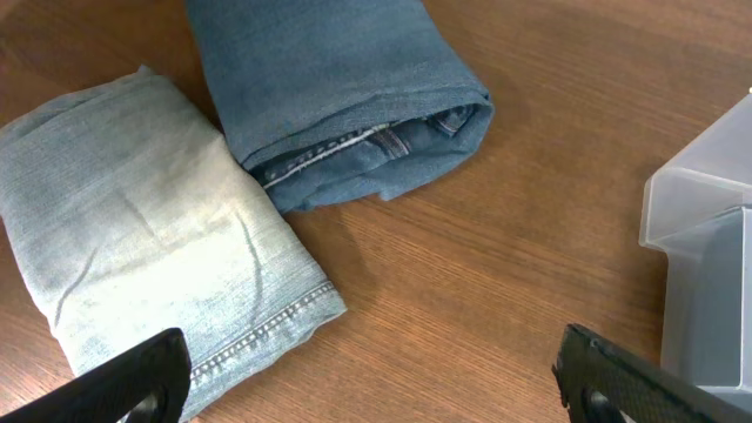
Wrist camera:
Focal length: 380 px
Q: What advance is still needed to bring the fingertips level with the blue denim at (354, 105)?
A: 7.8 in from the fingertips.
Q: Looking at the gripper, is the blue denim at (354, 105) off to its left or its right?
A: Left, no doubt.
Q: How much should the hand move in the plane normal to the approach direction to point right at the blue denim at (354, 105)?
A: Go 0.6 in left and 0.9 in up.
